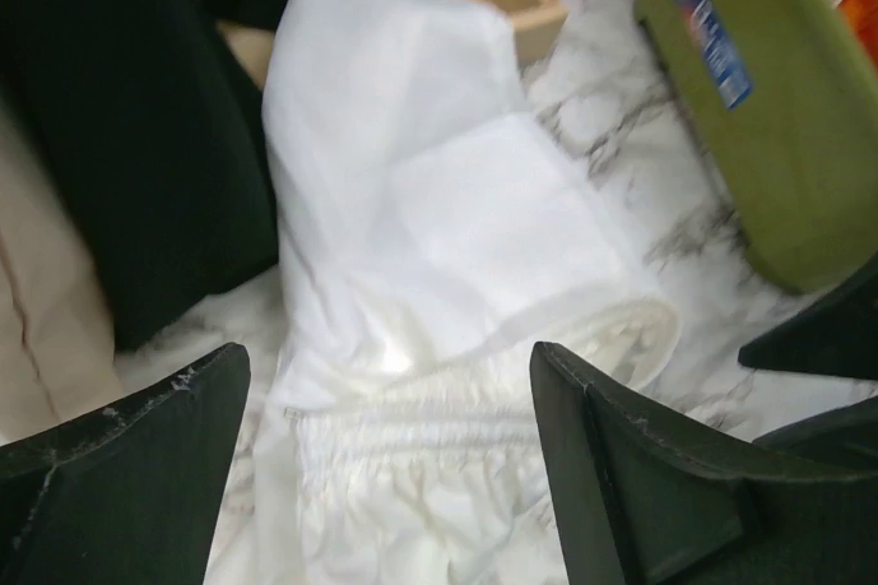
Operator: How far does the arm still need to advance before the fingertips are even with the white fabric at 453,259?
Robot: about 0.206 meters
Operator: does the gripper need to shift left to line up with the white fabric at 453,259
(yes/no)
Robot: no
